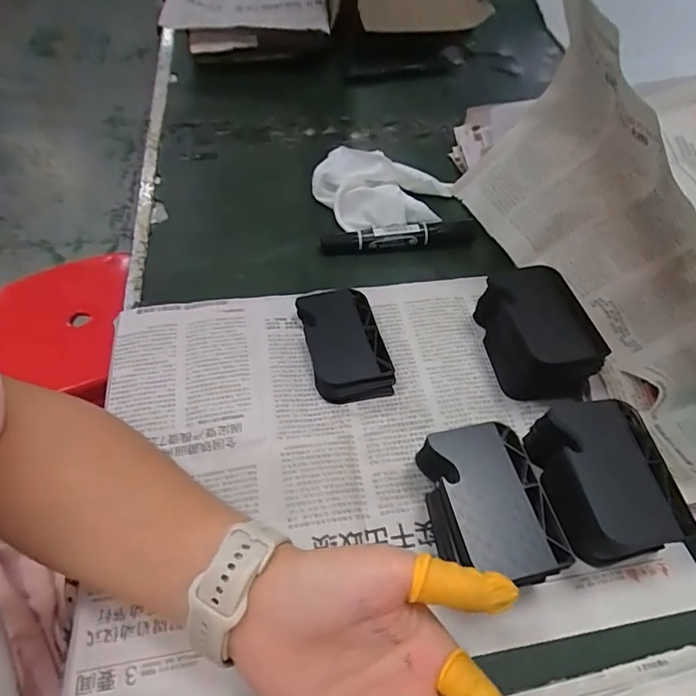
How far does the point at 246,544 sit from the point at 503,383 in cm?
21.5

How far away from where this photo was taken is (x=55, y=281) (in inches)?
30.34

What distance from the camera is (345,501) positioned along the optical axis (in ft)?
1.007

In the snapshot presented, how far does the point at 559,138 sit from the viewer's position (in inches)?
16.77

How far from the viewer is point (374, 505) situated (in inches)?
12.14

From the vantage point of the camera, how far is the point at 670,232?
382mm

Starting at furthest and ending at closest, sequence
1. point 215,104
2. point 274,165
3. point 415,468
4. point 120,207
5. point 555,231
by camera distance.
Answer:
point 120,207
point 215,104
point 274,165
point 555,231
point 415,468

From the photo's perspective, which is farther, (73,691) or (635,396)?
(635,396)

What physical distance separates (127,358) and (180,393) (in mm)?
51

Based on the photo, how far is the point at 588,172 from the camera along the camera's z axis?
16.25 inches

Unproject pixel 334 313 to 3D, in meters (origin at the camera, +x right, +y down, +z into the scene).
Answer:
(-0.011, -0.027, 0.373)

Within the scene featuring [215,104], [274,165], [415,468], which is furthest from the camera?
[215,104]

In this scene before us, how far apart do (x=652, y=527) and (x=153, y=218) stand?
17.09 inches

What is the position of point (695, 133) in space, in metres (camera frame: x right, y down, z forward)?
(0.318, -0.196, 0.445)

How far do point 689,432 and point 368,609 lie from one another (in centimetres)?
26.7

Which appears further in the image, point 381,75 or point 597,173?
point 381,75

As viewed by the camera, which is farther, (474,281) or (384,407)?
(474,281)

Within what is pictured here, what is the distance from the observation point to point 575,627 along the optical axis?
0.900ft

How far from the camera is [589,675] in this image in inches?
10.25

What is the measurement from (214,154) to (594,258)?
36.5 cm

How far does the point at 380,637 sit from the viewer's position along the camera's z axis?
0.215 m

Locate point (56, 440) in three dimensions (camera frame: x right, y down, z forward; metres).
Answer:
(-0.158, 0.050, 0.264)

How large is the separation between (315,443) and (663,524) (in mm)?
204
